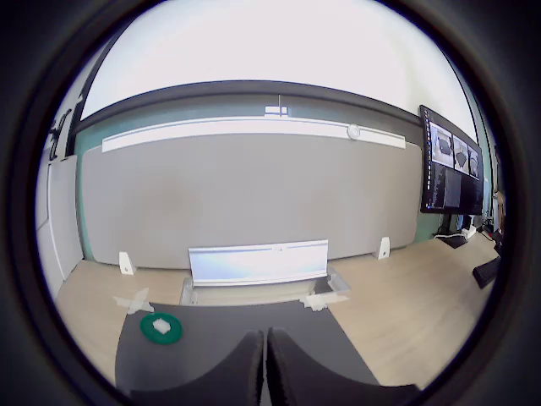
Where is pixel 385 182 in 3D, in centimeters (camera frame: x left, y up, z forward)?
(-28.8, 7.0, 54.6)

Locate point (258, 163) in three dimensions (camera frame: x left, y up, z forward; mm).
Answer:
(29, 92, 475)

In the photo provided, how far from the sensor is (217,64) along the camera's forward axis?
429 millimetres

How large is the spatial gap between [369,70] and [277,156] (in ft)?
1.292

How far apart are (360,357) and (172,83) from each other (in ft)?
2.143

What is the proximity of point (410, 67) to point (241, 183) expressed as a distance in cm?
73.8

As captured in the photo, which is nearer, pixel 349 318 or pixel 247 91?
pixel 349 318

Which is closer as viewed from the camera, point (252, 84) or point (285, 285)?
point (252, 84)

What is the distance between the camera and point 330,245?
0.556 metres

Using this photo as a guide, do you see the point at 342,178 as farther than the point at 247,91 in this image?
Yes

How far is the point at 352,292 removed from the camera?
447 millimetres

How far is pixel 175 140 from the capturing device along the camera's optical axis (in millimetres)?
430

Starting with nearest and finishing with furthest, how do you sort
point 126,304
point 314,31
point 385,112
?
point 126,304, point 314,31, point 385,112

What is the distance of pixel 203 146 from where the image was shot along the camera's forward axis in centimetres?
44.6

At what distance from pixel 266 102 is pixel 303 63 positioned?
0.146m

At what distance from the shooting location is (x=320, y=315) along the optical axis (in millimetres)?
376

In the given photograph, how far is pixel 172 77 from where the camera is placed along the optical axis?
415 millimetres

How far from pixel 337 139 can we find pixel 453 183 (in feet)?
1.777

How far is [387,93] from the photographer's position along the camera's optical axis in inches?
20.29

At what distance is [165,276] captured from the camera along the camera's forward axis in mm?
491

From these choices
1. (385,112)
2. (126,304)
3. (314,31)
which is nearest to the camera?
(126,304)

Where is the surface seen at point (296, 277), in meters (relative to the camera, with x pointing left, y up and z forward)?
(-0.053, -0.155, 0.528)

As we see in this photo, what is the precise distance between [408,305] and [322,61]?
1.975 feet
